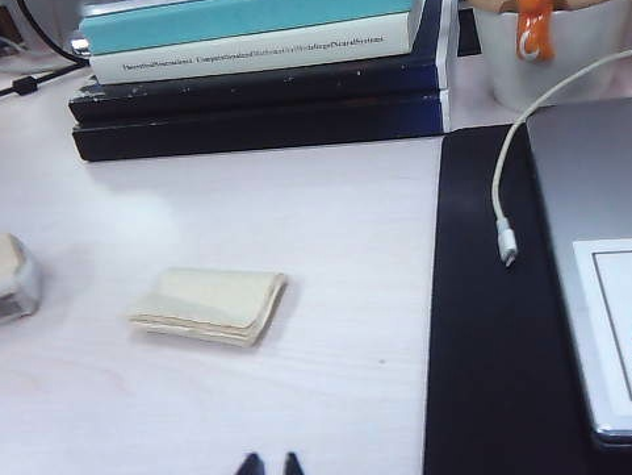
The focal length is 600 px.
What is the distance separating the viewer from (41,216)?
443 mm

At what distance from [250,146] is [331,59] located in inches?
3.51

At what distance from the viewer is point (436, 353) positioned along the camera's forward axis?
262 millimetres

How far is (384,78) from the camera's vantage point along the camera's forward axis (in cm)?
41.3

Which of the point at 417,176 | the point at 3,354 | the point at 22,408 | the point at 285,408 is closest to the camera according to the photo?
the point at 285,408

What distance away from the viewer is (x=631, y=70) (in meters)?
0.425

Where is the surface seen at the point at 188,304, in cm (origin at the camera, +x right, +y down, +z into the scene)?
(-6.8, 3.6, 32.0)

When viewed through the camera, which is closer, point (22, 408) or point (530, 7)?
point (22, 408)

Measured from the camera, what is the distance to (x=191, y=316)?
0.312 m

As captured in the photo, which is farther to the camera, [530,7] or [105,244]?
[105,244]

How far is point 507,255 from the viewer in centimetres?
29.5

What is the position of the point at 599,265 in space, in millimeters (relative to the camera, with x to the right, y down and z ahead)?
(122, 12, 255)

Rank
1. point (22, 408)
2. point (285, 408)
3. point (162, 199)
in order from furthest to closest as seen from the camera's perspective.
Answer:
1. point (162, 199)
2. point (22, 408)
3. point (285, 408)

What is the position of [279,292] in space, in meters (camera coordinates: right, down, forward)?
(-0.020, 0.030, 0.322)

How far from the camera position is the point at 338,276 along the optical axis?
321mm

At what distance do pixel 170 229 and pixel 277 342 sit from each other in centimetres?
13.9

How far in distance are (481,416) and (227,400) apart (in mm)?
111

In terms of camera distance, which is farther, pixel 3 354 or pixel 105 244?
pixel 105 244

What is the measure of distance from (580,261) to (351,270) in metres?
0.116

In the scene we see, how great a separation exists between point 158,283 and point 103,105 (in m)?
0.202

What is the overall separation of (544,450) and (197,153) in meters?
0.342

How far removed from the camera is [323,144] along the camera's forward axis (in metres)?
0.442

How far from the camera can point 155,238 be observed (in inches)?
15.28
